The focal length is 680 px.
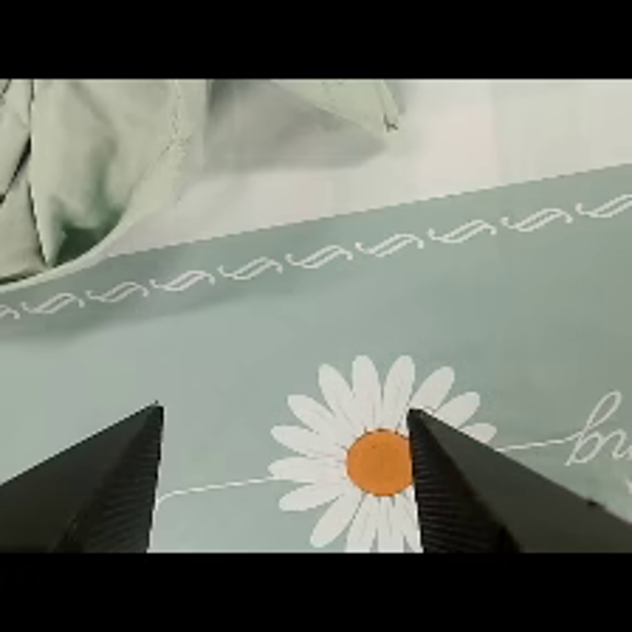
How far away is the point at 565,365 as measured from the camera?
1.097 feet

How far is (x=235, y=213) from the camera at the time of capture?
328 millimetres

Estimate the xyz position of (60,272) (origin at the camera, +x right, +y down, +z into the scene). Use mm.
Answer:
(-113, -26, 327)

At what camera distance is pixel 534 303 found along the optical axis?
12.93 inches

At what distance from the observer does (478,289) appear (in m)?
0.329

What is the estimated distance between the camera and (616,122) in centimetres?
30.7

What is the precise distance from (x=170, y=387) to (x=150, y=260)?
6.6cm

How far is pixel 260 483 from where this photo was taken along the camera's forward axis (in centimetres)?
36.0

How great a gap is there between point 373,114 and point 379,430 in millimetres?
156

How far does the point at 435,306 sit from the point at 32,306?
203mm

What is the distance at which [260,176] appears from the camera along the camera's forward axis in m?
0.323

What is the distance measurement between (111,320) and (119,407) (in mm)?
47

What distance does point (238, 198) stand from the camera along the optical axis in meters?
0.327

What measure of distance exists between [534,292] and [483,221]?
0.140ft

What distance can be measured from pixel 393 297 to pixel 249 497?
13.2cm

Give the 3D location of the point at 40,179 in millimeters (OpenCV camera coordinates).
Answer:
(-117, -68, 312)

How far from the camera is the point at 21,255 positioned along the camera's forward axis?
0.327 metres

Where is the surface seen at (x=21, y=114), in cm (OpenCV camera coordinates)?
(-12.3, -9.6, 30.6)
